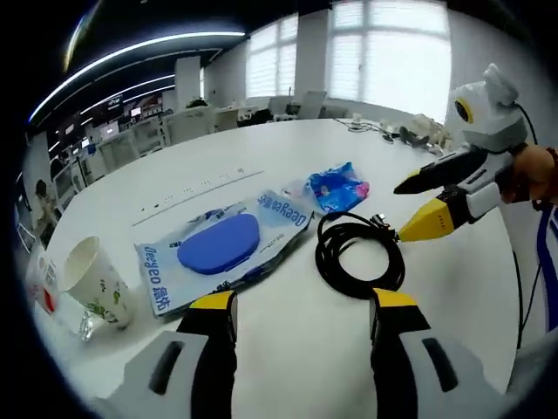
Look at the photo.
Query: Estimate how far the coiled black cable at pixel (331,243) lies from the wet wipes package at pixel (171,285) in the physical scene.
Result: 186 millimetres.
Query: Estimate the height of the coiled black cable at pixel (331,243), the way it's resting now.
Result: 15 millimetres.
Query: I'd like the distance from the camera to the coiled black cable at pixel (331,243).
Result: 210 millimetres.
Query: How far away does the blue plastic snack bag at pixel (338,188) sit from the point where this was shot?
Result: 314 millimetres.
